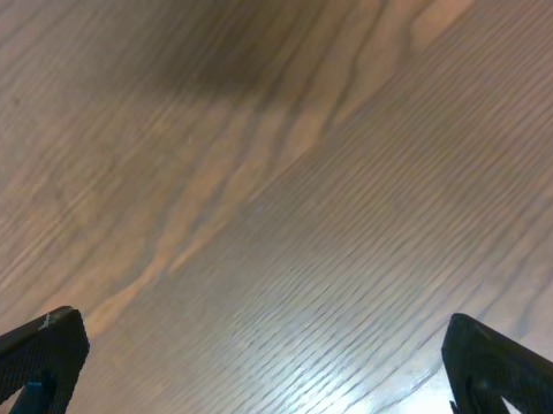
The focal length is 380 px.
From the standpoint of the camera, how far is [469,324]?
86 millimetres

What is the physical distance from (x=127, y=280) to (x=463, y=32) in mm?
281

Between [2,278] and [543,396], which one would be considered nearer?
[543,396]

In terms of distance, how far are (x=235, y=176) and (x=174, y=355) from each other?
136mm

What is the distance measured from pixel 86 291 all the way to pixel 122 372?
0.065m

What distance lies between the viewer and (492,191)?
0.241 m

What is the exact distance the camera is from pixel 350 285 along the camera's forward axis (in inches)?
9.91

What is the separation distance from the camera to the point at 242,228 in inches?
10.14

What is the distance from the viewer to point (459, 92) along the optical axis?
241 millimetres

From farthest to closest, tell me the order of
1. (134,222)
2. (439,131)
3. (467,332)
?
(134,222) → (439,131) → (467,332)

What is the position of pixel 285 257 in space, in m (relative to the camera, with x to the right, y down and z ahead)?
(0.006, 0.034, 0.255)

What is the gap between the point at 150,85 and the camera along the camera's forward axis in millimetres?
261

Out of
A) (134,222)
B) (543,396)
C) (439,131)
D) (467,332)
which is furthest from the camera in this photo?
(134,222)

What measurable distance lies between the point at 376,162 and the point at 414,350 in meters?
0.126

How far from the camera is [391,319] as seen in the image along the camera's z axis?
250 mm

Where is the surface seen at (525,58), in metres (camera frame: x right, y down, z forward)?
(0.154, -0.093, 0.236)

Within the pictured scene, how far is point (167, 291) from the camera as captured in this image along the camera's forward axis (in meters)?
0.265

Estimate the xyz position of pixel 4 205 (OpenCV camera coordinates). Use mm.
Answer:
(-209, -1, 275)

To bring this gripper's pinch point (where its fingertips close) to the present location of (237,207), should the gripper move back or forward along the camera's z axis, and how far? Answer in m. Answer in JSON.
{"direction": "forward", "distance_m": 0.163}

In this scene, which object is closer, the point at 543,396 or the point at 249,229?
the point at 543,396

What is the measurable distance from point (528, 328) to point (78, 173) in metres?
0.322

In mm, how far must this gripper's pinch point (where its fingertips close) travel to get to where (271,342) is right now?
174

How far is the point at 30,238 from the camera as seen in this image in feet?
0.899

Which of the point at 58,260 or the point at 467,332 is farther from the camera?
the point at 58,260

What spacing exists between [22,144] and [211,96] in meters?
0.151

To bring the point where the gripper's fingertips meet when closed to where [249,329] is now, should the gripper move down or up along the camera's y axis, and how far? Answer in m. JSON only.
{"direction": "down", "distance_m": 0.051}

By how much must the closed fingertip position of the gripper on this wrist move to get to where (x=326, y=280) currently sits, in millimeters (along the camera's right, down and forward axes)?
(38, 15, 158)
